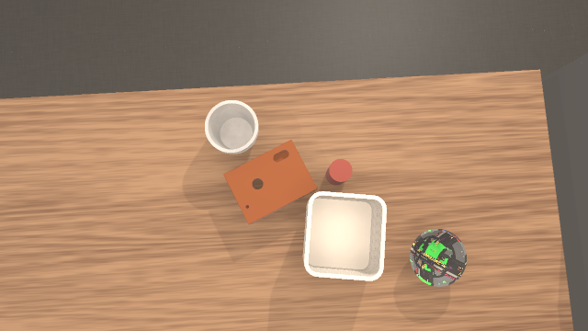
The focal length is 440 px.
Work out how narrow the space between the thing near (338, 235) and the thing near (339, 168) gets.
1.7cm
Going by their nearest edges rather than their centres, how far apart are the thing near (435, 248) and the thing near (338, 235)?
4.9cm
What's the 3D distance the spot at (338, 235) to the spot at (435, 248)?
15.3cm
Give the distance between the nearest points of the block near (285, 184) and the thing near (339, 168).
2.3cm
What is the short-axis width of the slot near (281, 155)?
1.3cm
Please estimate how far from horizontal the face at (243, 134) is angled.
0 degrees
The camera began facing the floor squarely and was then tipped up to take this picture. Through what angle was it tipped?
7 degrees
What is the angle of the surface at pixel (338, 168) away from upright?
90 degrees
